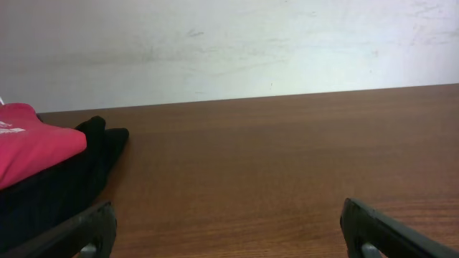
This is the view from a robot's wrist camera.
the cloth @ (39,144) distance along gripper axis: 182 mm
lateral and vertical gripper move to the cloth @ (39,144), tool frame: Left by 242 mm and down by 73 mm
